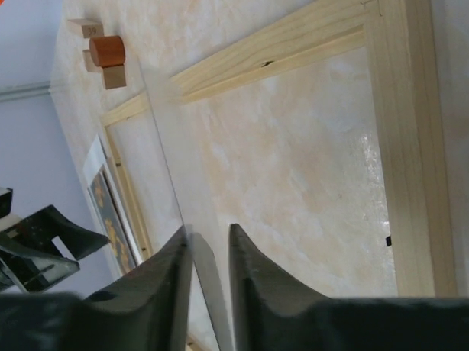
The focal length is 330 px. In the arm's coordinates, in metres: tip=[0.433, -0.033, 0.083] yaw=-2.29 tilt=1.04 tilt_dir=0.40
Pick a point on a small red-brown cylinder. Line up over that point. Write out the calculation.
Small red-brown cylinder: at (105, 46)
Spot straight below the gripper: (313, 192)
Gap right in the picture ≈ -0.272 m
Gap up in the picture ≈ 0.057 m
Picture right, in the arm's axes = (cos(yaw), sin(yaw)) = (cos(-2.29), sin(-2.29)) = (-0.659, -0.752)
Picture up, in the arm's axes = (-sin(yaw), cos(yaw)) = (0.752, -0.659)
Move = gap right * picture right + gap up * picture up = -0.272 * (-0.659, -0.752) + 0.057 * (0.752, -0.659) = (0.222, 0.167) m
Target = tip + move = (0.433, -0.033) + (0.222, 0.167) = (0.655, 0.134) m
Length of the move = sqrt(0.222^2 + 0.167^2) = 0.278 m
Lined up before moving (within 0.02 m)? 0.278 >= 0.02, so no
